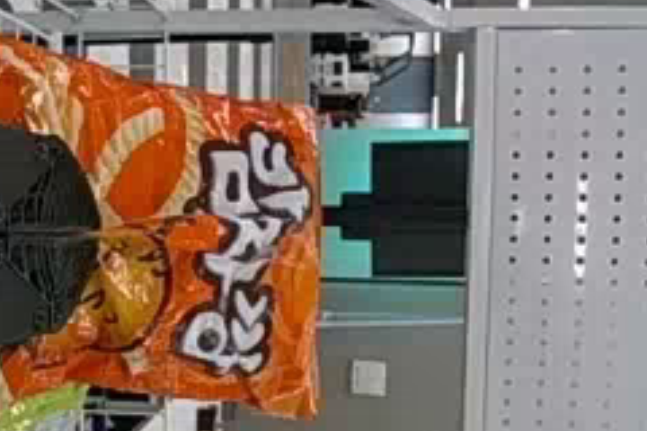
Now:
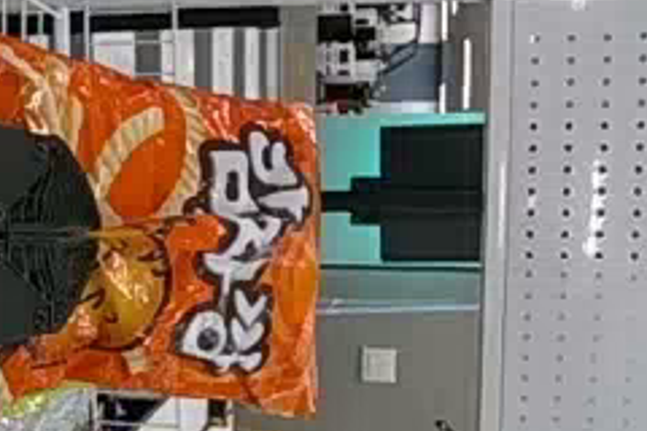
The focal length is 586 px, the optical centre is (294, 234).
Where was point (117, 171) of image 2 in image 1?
moved
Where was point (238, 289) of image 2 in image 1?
moved
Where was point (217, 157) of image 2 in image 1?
moved
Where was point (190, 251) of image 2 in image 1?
moved
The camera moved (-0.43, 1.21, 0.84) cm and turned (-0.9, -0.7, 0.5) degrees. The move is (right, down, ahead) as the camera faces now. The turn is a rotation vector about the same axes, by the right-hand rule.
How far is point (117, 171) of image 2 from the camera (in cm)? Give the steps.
In image 1: it moved, so can't triangulate
Estimated depth ≈ 20.8 cm
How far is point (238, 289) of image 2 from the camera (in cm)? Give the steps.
In image 1: it moved, so can't triangulate
Estimated depth ≈ 23.5 cm
